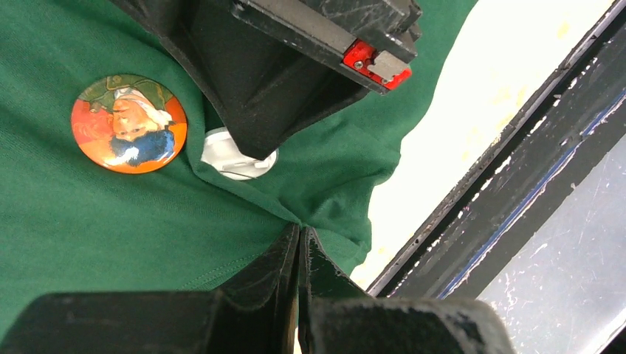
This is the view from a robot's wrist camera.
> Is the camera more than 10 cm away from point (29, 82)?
yes
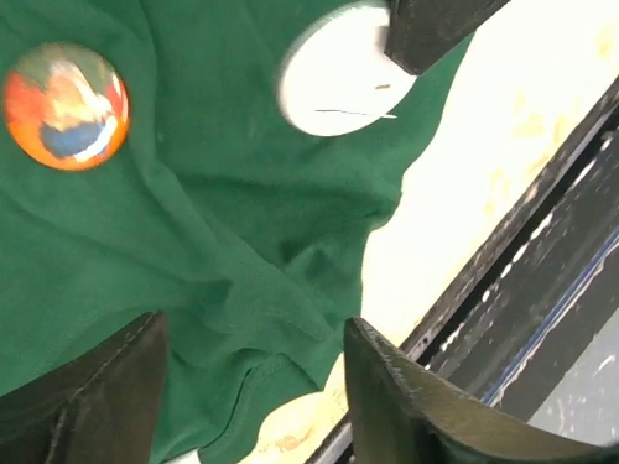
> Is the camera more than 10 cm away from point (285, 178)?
yes
